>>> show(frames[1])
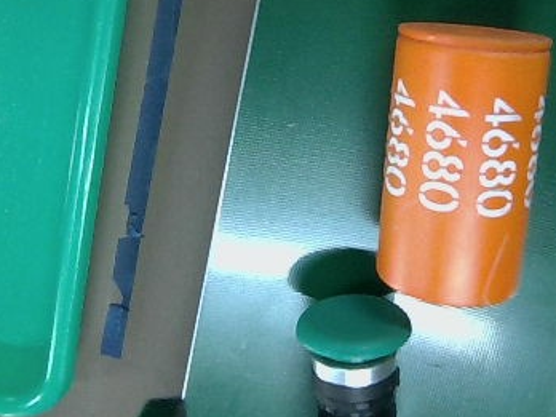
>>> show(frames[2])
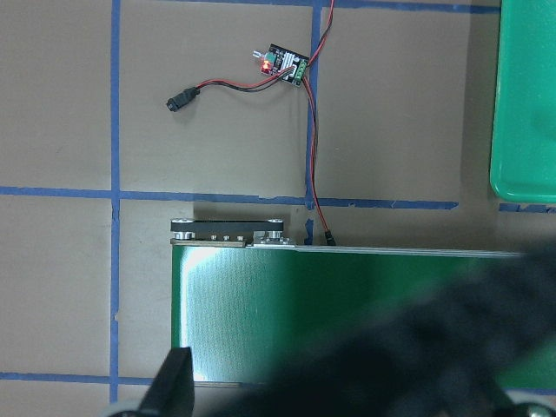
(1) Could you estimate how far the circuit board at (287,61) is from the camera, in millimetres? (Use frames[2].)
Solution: 480 mm
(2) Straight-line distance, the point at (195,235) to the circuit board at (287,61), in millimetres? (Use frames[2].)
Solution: 231 mm
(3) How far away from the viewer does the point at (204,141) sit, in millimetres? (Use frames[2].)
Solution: 494 mm
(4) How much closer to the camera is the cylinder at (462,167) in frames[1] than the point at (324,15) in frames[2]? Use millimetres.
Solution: 279 mm
